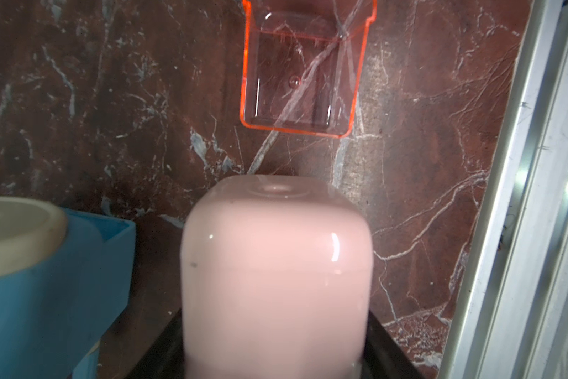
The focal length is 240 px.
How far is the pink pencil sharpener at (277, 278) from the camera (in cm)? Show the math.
Real size ≈ 5.3 cm
Edges: (181, 278), (371, 278)
Size in the image = 371 - 181 = 190 px
Distance from the camera = focal length * real size / size in the image = 240 * 5.3 / 190 = 6.7 cm
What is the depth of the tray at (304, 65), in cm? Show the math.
Real size ≈ 6.6 cm
Edges: (244, 44), (363, 58)
Size in the image = sqrt((363 - 244)^2 + (58 - 44)^2) = 120 px
Distance from the camera = focal length * real size / size in the image = 240 * 6.6 / 120 = 13.2 cm
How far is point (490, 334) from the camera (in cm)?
15.0
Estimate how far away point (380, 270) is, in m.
0.146
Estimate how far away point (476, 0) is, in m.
0.130
